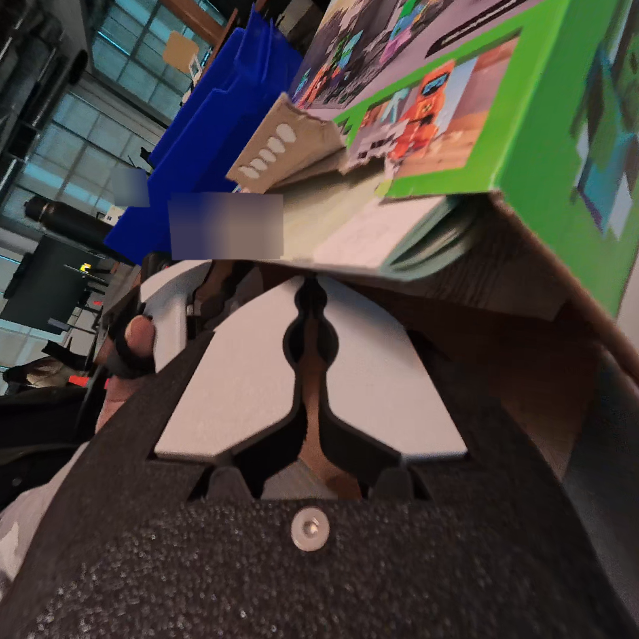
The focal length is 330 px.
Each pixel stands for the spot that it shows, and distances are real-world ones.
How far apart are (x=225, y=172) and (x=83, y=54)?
486.6 cm

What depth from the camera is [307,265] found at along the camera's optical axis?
100 millimetres

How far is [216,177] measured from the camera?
0.338 meters

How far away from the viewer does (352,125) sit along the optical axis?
0.385 feet

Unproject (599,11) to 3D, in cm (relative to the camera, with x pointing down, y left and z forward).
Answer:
(-7.1, -6.4, 7.2)

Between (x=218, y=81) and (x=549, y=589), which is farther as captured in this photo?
(x=218, y=81)

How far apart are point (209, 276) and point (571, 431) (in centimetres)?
17.7

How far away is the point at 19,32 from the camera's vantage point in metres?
3.960

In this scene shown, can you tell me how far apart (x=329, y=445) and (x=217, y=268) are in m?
0.141

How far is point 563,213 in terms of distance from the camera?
3.03 inches

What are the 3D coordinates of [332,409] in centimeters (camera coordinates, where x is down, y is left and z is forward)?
(2.0, -0.3, 7.4)

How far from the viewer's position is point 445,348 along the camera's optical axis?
0.165 metres

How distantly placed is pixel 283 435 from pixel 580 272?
8.8 centimetres

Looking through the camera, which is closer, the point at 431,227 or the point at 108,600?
the point at 108,600

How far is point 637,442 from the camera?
0.106m

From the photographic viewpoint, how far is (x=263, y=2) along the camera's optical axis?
1.722 m

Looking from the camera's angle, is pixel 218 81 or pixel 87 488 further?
pixel 218 81

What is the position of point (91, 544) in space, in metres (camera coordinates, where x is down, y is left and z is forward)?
(0.035, 0.036, 0.052)

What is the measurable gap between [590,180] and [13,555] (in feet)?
1.593

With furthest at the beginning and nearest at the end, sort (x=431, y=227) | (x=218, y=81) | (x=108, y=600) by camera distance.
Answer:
(x=218, y=81)
(x=431, y=227)
(x=108, y=600)

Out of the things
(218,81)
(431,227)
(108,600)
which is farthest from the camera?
(218,81)

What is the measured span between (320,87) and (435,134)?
4.78 inches

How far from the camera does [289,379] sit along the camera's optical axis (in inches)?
3.17
